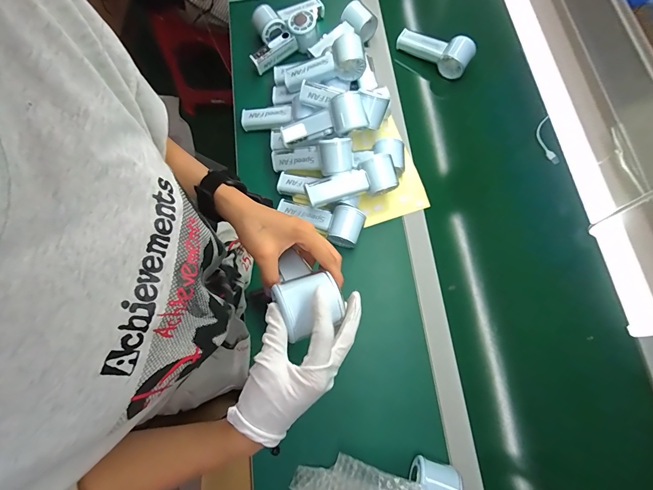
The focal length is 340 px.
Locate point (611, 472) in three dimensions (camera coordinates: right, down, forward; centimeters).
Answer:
(46.7, 37.2, 55.5)

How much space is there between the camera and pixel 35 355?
0.181m

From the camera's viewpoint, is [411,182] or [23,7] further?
[411,182]

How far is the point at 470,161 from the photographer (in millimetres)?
894

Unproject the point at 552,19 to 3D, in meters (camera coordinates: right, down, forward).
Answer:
(0.143, -0.143, 0.215)

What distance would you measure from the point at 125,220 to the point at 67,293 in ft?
0.193

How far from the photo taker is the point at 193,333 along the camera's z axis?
28.1cm

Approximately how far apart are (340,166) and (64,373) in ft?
1.536

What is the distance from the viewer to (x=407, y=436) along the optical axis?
1.634ft

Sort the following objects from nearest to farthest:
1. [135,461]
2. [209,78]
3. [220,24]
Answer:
[135,461] → [220,24] → [209,78]

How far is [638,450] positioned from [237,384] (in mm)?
656

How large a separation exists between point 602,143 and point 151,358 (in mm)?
317

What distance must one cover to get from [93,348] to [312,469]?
1.370 ft

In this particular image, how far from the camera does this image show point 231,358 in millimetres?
495

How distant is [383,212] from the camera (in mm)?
636

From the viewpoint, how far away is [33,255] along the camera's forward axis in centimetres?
19.0

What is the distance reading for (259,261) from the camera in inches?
12.84

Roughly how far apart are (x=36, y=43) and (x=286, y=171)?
0.441 metres

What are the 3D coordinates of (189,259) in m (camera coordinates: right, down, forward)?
(-0.108, 0.012, 0.267)

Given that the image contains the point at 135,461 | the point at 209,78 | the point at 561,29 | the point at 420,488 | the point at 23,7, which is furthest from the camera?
the point at 209,78

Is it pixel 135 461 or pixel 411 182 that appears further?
pixel 411 182

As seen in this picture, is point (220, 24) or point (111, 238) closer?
point (111, 238)

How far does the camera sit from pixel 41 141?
0.193 m
